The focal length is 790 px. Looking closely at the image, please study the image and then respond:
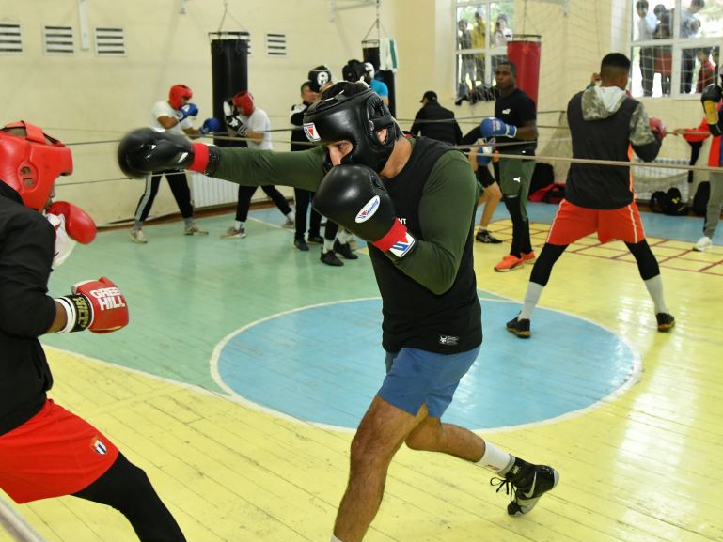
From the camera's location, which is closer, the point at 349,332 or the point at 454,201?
the point at 454,201

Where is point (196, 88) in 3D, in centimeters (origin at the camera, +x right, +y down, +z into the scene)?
(-212, -234, 1017)

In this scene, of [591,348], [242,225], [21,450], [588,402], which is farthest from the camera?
[242,225]

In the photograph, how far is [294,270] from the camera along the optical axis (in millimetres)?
7114

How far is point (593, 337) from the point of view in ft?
16.6

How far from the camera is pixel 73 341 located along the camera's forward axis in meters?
5.32

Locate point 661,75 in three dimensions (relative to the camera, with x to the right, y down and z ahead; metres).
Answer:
(3.84, -2.50, 10.03)

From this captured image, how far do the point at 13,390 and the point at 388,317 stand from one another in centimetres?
111

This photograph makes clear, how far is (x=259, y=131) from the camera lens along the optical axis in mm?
8427

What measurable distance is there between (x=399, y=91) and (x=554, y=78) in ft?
8.92

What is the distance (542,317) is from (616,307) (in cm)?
63

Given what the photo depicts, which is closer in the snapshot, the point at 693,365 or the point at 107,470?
the point at 107,470

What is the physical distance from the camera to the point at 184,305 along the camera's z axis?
6.02 meters

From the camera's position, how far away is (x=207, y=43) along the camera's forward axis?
10168 millimetres

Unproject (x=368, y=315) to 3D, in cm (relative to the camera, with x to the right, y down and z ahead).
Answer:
(5, 32, 569)

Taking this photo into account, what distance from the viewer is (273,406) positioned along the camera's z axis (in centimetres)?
409

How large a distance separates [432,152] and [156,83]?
321 inches

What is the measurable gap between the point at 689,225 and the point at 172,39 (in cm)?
659

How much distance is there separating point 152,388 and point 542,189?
24.2 feet

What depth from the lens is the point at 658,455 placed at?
135 inches

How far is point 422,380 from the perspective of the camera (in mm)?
2388

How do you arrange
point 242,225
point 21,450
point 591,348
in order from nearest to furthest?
point 21,450, point 591,348, point 242,225

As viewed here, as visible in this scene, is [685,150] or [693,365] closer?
[693,365]
